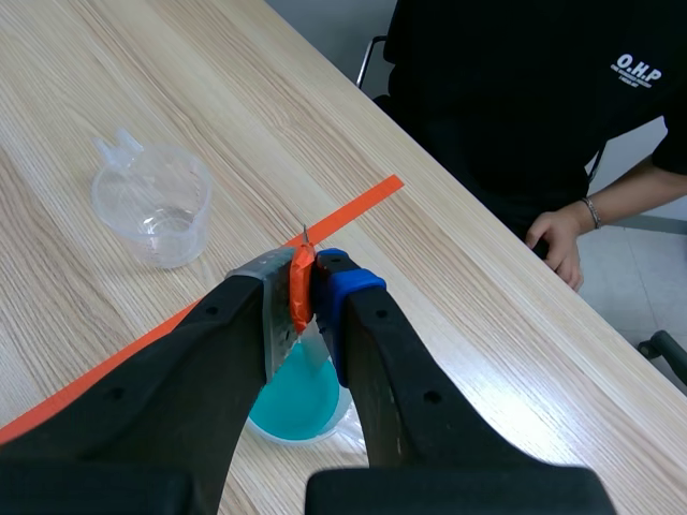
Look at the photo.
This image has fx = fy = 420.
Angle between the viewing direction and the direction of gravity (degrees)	28 degrees
